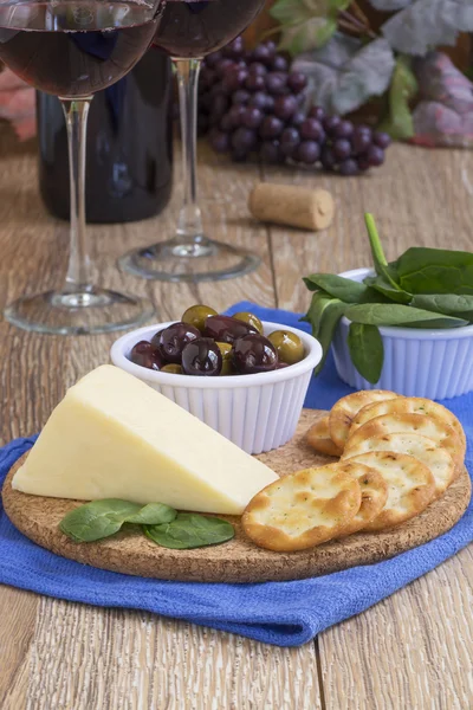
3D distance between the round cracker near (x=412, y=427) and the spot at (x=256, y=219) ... 494 mm
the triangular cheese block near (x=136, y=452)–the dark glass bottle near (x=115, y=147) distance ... 463 mm
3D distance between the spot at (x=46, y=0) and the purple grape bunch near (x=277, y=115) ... 426 mm
